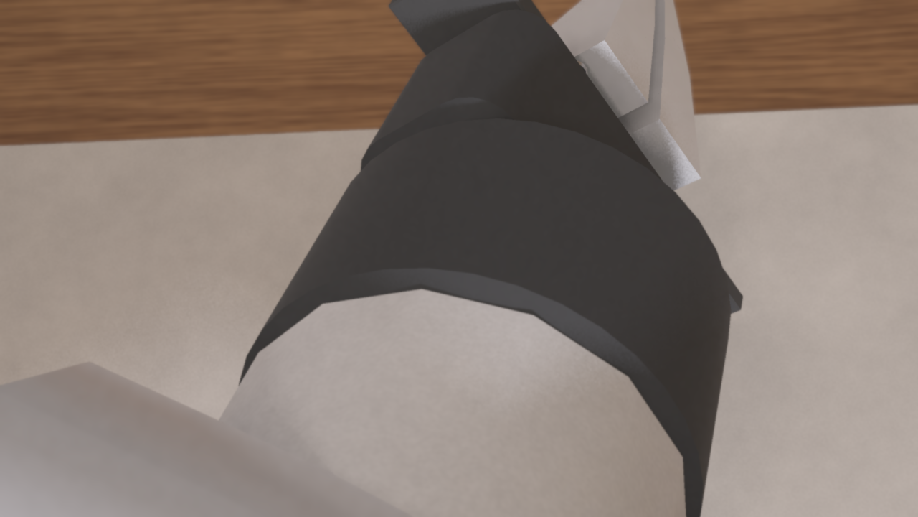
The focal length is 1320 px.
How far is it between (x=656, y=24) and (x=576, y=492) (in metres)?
0.178

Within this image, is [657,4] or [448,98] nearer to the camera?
[448,98]

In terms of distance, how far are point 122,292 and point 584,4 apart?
207mm

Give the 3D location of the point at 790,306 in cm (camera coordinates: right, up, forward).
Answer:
(11.3, -1.6, 44.9)

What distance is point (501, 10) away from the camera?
0.258 m

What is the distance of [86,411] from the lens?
147 mm

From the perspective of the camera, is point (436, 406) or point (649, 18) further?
point (649, 18)

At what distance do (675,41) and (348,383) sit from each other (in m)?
0.173

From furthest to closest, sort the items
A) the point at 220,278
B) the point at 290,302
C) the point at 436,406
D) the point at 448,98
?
the point at 220,278
the point at 448,98
the point at 290,302
the point at 436,406

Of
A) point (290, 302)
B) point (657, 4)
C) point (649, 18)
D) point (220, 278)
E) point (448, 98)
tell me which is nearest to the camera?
point (290, 302)

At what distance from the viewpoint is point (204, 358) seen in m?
0.437

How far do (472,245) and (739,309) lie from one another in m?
0.114

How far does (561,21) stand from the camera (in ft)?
1.041

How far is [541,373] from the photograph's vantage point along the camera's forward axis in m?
0.174

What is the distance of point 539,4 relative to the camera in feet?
5.475

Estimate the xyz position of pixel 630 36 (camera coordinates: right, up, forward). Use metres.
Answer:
(0.036, 0.047, 0.280)

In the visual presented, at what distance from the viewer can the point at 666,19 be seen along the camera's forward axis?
12.52 inches

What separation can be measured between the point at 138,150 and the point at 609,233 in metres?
0.318

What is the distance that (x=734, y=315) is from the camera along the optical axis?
1.467 feet

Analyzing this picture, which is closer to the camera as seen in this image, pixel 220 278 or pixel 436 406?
pixel 436 406

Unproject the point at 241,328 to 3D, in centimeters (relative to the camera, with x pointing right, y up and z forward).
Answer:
(-7.3, -2.3, 44.3)

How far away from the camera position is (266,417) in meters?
0.170

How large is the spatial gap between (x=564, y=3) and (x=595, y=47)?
143.7cm
